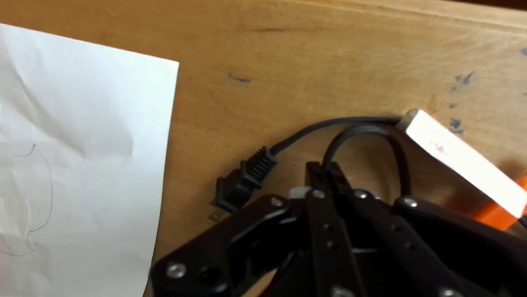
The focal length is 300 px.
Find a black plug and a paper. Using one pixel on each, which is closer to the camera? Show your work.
Black plug: pixel (236, 186), depth ≈ 18.0 cm
Paper: pixel (87, 92), depth ≈ 20.3 cm
Compare the depths: 18.0 < 20.3
Closer: black plug
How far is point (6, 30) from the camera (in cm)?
20.0
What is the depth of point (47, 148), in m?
0.225
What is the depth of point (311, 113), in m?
0.186
